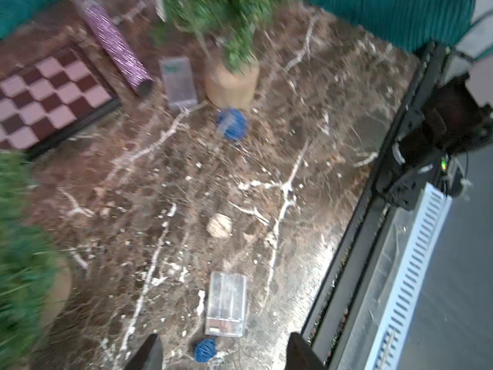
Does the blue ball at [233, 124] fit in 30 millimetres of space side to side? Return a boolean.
False

